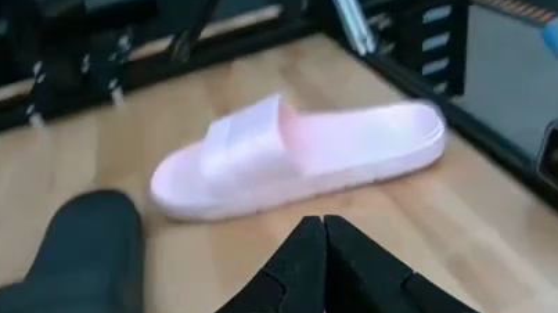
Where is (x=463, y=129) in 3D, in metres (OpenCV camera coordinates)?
(0.165, -0.024, 0.399)

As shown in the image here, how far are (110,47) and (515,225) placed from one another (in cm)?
58.1

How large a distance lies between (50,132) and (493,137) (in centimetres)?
51.1

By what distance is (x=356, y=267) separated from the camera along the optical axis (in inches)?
2.99

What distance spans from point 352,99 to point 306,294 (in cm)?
44.0

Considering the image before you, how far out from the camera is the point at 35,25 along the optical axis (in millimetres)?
519

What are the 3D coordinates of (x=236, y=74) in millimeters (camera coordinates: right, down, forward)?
(-58, -111, 607)

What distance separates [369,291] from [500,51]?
2743 millimetres

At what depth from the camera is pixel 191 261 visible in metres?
0.336

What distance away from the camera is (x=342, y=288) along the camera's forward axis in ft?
0.268

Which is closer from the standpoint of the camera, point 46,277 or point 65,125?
point 46,277

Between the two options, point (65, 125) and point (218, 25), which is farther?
point (218, 25)

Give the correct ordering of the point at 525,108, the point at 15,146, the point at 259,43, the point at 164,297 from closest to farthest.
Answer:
the point at 164,297 → the point at 15,146 → the point at 259,43 → the point at 525,108

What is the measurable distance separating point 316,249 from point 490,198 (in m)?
0.286

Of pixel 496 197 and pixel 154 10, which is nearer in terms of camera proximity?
pixel 496 197

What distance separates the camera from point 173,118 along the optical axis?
0.534 metres

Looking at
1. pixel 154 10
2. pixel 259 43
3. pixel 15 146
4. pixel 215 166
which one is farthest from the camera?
pixel 154 10

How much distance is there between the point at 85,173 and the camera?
0.471m

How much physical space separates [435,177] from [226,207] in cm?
16.9

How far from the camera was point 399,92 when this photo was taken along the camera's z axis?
49.4cm

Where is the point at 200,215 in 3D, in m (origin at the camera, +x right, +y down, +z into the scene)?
(-0.064, 0.048, 0.365)

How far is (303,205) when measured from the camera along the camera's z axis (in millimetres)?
362

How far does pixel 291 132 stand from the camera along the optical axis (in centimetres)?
37.5
